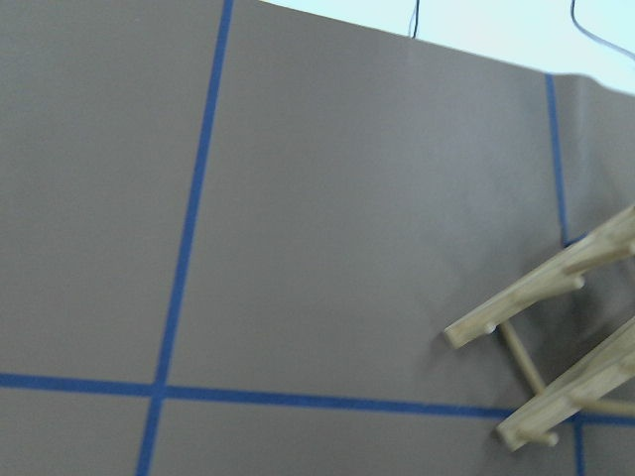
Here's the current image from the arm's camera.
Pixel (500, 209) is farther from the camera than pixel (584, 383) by 3.3 inches.
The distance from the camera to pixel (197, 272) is 16.0 inches.
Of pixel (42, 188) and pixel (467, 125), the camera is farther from pixel (467, 125).
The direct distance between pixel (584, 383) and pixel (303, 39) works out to 17.5 inches.
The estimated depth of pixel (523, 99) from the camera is 22.1 inches.
